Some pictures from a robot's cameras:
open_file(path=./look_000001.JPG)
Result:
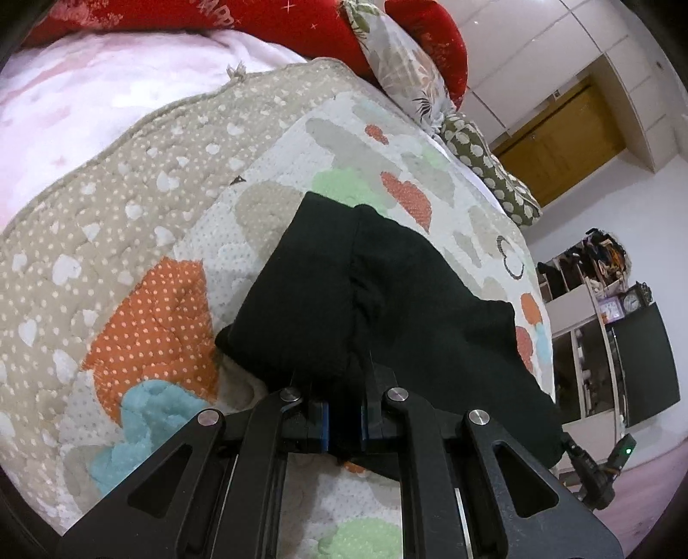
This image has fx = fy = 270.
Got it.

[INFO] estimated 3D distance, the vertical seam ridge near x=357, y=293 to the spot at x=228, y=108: 22.4 cm.
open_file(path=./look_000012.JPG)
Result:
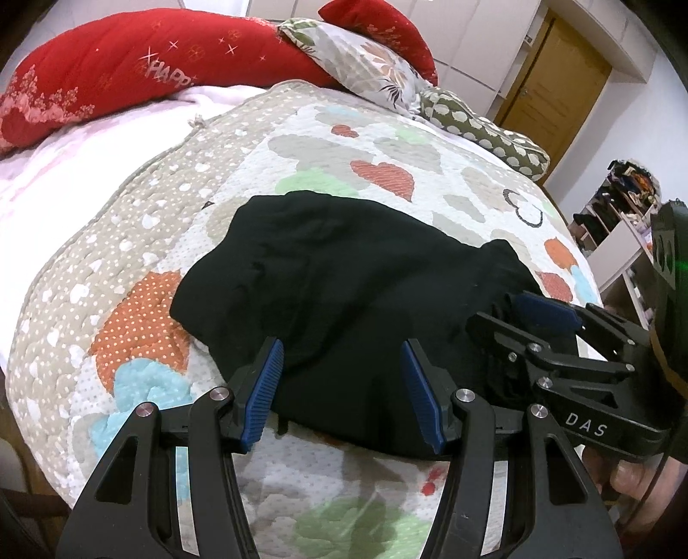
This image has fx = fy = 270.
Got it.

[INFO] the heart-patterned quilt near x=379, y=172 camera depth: 33.2 cm.
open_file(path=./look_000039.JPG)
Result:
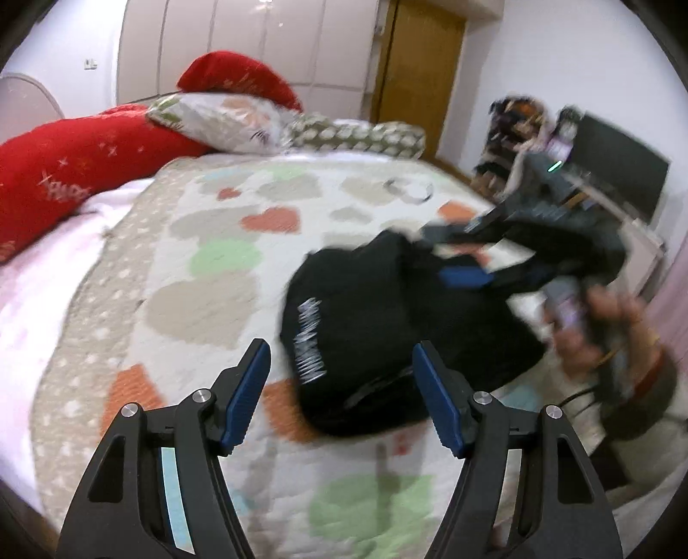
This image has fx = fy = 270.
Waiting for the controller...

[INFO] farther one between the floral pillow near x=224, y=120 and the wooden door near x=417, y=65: The wooden door.
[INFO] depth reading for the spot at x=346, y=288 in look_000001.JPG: 13.7 cm.
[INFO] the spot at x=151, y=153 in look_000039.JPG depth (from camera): 46.4 cm.
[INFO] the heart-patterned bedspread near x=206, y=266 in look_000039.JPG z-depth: 28.6 cm.
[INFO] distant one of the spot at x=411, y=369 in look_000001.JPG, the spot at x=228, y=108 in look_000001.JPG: The spot at x=228, y=108 in look_000001.JPG.
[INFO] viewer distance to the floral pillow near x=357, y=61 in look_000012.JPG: 47.0 cm.
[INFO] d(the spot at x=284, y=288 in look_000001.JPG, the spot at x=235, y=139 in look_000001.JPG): 16.6 cm.
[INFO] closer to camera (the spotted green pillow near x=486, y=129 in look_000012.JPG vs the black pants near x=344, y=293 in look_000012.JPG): The black pants.
